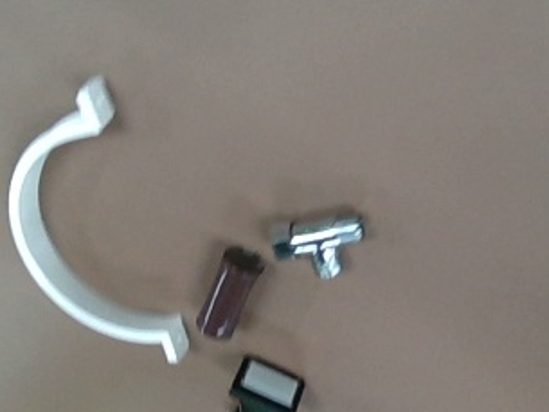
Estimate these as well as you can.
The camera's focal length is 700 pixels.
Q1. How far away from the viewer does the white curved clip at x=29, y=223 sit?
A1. around 49.7 centimeters

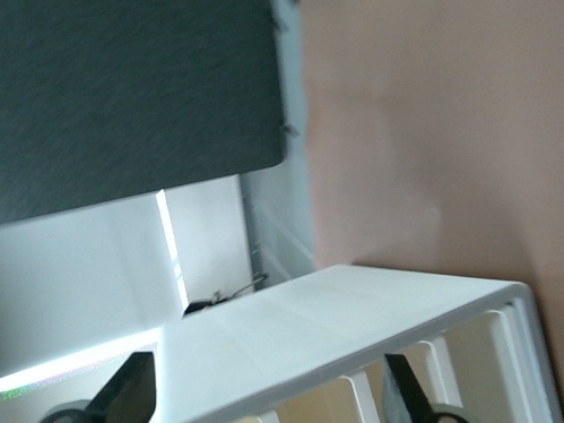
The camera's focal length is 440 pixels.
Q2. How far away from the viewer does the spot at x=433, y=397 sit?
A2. around 33.1 centimeters

